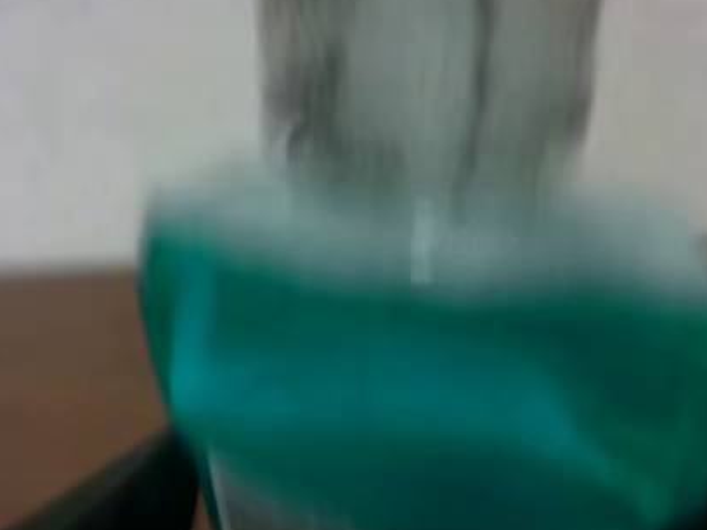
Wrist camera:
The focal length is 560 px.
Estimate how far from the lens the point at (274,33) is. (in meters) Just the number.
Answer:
0.293
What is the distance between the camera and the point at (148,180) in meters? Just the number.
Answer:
0.320
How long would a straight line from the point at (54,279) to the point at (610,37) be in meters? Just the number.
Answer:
0.342
